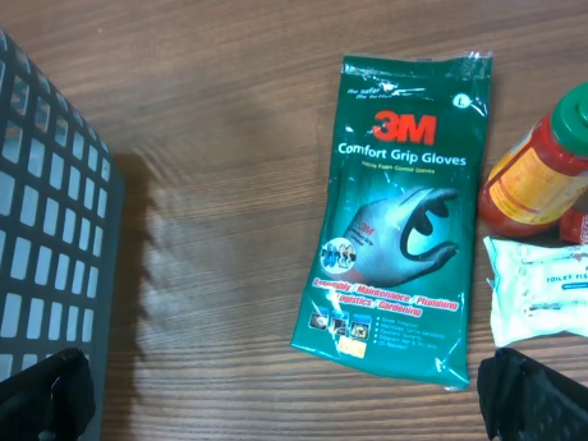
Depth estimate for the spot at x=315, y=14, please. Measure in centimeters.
46.3cm
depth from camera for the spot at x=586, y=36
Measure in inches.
15.6in
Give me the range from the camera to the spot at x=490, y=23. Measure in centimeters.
41.9cm
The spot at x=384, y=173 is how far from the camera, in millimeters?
371mm
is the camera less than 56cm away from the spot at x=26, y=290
yes
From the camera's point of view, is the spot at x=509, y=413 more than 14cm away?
no
